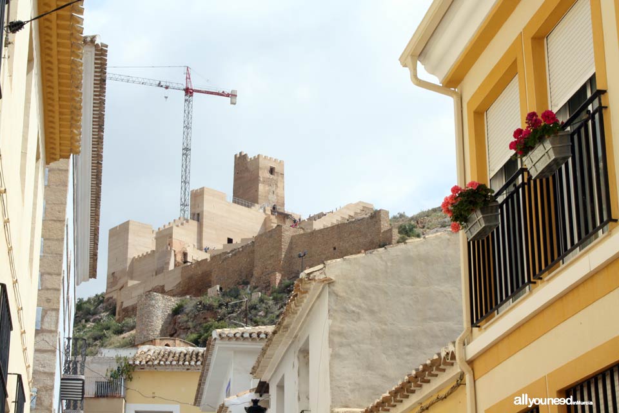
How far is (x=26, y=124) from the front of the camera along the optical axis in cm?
894

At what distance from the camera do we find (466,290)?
7996mm

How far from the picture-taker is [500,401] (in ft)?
23.2

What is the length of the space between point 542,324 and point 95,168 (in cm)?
1160

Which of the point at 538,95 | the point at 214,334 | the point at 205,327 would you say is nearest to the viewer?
the point at 538,95

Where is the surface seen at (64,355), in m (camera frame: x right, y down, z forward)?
(-3.95, 2.40, 17.06)

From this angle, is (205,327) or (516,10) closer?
(516,10)

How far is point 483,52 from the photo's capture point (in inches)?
321

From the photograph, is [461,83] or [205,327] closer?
[461,83]

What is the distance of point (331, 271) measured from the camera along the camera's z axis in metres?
13.3

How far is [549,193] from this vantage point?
6516mm

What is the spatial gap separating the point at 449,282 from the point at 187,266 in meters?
65.4

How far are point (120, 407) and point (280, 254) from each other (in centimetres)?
4148

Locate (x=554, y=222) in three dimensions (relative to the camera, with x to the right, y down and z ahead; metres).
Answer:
(1.50, 0.10, 6.47)

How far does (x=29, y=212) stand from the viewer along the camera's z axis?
9.70m

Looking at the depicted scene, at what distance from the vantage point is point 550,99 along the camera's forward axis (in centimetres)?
698

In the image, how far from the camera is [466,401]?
7879 mm

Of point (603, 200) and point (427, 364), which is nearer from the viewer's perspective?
point (603, 200)

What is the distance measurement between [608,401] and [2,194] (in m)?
4.04

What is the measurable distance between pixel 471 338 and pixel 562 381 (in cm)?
168

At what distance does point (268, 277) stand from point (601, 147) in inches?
2466

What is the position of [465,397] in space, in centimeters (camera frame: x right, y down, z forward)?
(117, 144, 796)

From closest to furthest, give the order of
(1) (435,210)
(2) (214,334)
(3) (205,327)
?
(2) (214,334)
(3) (205,327)
(1) (435,210)
